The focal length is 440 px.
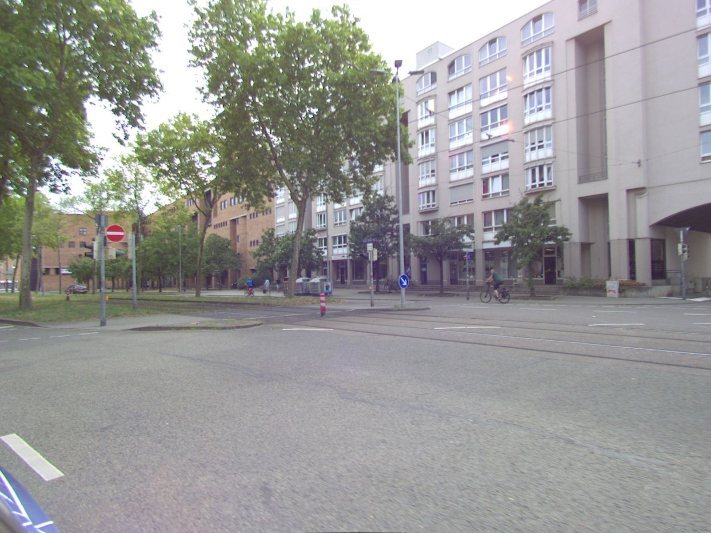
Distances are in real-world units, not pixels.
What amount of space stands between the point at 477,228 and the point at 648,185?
12436 mm

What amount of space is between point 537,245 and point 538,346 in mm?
19194

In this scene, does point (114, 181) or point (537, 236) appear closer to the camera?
point (537, 236)

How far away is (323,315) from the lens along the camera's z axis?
18080 mm

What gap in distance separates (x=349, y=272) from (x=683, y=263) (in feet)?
102

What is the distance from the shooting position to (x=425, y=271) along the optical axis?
44635 millimetres

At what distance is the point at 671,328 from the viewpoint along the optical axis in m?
11.4

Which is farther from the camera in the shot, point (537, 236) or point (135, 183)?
point (135, 183)

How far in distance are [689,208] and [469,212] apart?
15.2 m

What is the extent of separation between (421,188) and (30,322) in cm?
3188

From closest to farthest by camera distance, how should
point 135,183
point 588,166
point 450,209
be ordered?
point 588,166
point 450,209
point 135,183

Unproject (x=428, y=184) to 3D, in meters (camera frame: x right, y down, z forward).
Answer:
(6.68, -7.30, 40.44)

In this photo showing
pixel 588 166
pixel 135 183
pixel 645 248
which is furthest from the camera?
pixel 135 183

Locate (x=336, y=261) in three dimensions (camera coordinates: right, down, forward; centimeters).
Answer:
(-228, -60, 5288)

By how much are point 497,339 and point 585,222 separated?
80.3ft

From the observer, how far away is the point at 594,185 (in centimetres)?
2917

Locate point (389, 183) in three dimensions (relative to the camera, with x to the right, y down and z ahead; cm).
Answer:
(350, -827, 4519)

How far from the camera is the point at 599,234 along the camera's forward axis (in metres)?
30.7

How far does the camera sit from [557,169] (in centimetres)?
3104

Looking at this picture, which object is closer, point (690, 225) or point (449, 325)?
point (449, 325)

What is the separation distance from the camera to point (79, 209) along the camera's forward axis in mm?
48405

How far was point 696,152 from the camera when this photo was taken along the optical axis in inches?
986

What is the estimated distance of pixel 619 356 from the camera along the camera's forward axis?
773 cm
